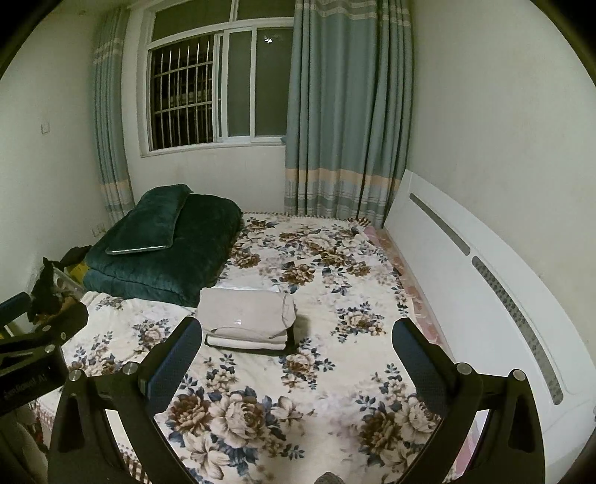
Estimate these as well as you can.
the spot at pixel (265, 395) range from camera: 2.1 ft
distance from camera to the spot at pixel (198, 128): 5.8 ft
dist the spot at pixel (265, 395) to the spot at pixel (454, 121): 5.2 ft
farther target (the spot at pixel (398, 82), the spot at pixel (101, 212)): the spot at pixel (101, 212)
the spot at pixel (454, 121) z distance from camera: 3.0 ft
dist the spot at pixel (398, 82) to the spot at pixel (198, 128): 5.8 ft
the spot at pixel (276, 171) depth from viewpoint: 5.8 ft
